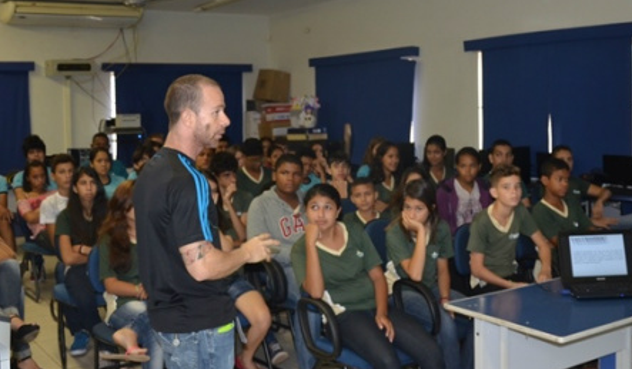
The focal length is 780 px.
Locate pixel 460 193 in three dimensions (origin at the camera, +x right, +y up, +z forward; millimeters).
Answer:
(1079, -64, 5834)

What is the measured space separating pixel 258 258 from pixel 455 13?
6913 mm

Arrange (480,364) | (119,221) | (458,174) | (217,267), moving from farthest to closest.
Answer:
(458,174)
(119,221)
(480,364)
(217,267)

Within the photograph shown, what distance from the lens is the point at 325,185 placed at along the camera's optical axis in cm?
386

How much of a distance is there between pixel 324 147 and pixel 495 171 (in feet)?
18.3

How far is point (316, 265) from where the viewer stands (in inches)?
144

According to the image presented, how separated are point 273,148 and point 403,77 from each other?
6.15 ft

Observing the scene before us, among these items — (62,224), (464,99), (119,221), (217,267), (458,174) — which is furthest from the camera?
(464,99)

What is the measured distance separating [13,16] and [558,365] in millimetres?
8031

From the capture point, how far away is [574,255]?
353 centimetres

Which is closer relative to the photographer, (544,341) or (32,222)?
(544,341)

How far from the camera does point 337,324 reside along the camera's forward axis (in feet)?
11.3

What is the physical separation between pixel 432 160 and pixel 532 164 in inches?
60.4

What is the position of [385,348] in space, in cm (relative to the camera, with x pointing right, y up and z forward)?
(31, -72, 343)

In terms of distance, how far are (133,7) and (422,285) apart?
23.8ft

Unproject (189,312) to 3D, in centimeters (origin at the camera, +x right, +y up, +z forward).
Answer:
(-38, -38, 234)

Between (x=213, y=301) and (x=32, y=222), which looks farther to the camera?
(x=32, y=222)

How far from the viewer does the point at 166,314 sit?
2348mm

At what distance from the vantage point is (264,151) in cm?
896

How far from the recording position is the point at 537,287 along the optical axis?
3.67m

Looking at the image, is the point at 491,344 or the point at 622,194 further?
the point at 622,194

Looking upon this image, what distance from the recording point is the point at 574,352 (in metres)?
3.67

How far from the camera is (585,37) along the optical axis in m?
7.26
